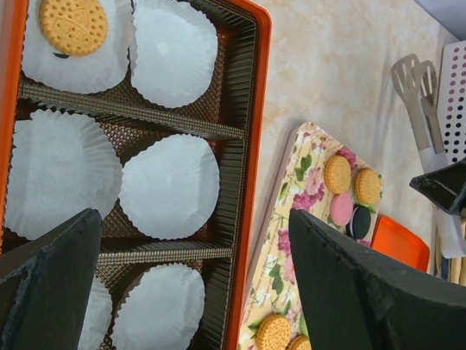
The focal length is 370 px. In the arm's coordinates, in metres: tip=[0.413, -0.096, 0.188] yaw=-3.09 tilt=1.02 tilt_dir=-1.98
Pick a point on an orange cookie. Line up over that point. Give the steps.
Orange cookie: at (338, 174)
Where the gripper would land: (65, 194)
Error right in the picture ~ 0.341 m
Error up in the picture ~ 0.014 m
Picture right, in the arm's axes = (cos(yaw), sin(yaw)) = (cos(-3.09), sin(-3.09)) = (-0.999, -0.052)
Picture up, in the arm's axes = (-sin(yaw), cos(yaw)) = (0.052, -0.999)
Move = error right * picture right + error up * picture up = 0.341 * (-0.999, -0.052) + 0.014 * (0.052, -0.999) = (-0.340, -0.032) m
Goal = tip + move = (0.413, -0.096) + (-0.340, -0.032) = (0.073, -0.128) m
Length of the move = sqrt((-0.340)**2 + (-0.032)**2) = 0.342 m
Lined up already (within 0.02 m)? 0.342 >= 0.02, so no
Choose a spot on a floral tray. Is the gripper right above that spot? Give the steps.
Floral tray: at (302, 191)
Where the gripper would land: (65, 194)
Error right in the picture ~ 0.284 m
Error up in the picture ~ -0.007 m
Picture right, in the arm's axes = (cos(yaw), sin(yaw)) = (cos(-3.09), sin(-3.09)) = (-0.999, -0.052)
Picture up, in the arm's axes = (-sin(yaw), cos(yaw)) = (0.052, -0.999)
Move = error right * picture right + error up * picture up = 0.284 * (-0.999, -0.052) + (-0.007) * (0.052, -0.999) = (-0.284, -0.008) m
Goal = tip + move = (0.413, -0.096) + (-0.284, -0.008) = (0.129, -0.104) m
Length of the move = sqrt((-0.284)**2 + (-0.008)**2) = 0.284 m
Lined up (within 0.02 m)? 0.284 >= 0.02, so no
